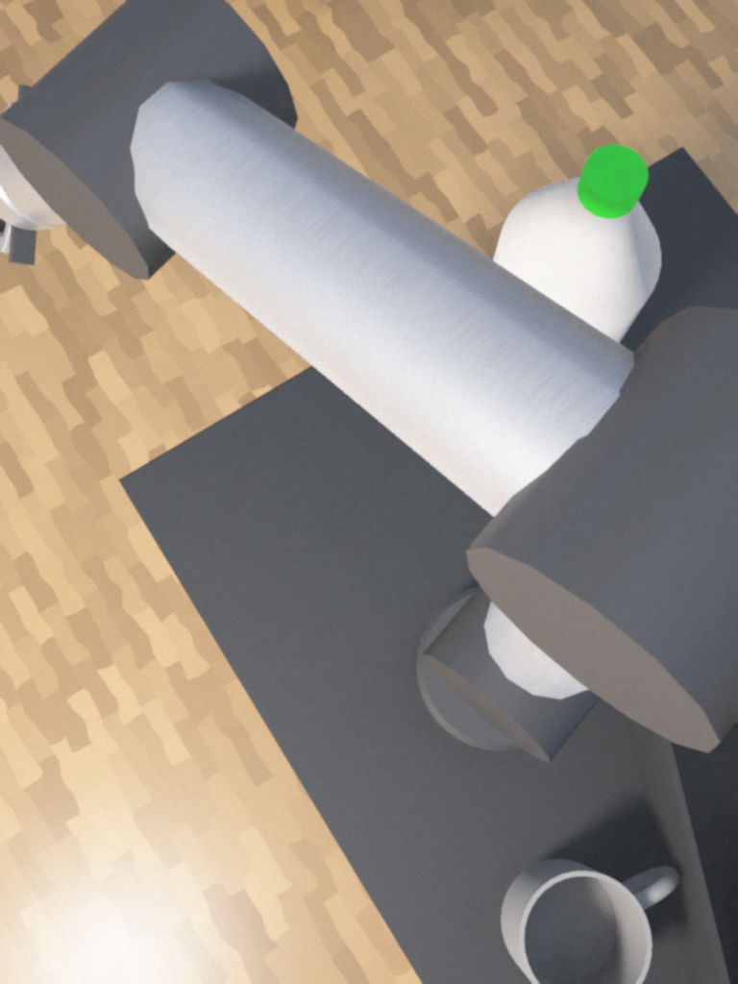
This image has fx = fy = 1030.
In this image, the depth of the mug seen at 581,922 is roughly 686 millimeters.
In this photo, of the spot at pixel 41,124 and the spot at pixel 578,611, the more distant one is the spot at pixel 41,124.
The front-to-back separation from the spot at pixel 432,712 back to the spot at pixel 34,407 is 739 millimeters.
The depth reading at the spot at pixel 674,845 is 661 millimeters.
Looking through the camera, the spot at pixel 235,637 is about 734 millimeters away.
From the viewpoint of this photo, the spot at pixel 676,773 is 642 millimeters away.
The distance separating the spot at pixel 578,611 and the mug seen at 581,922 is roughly 506 millimeters.
